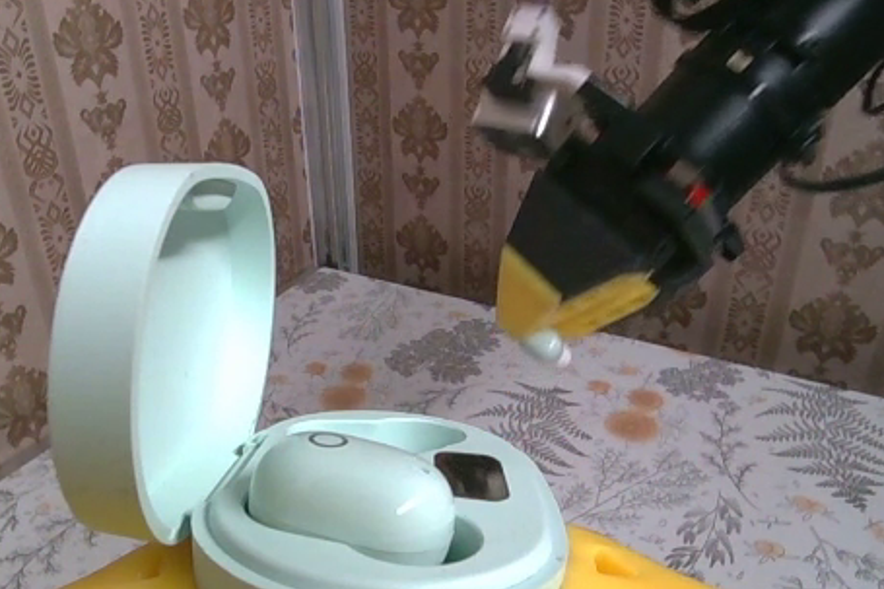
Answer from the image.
From the camera's perspective, is 'to the left of the lid' a wrong description of where the earbud at pixel (370, 496) is? -> Yes.
Which would survive longer if the image were gradually cropped from the right: the earbud at pixel (370, 496) or the lid? -> The lid.
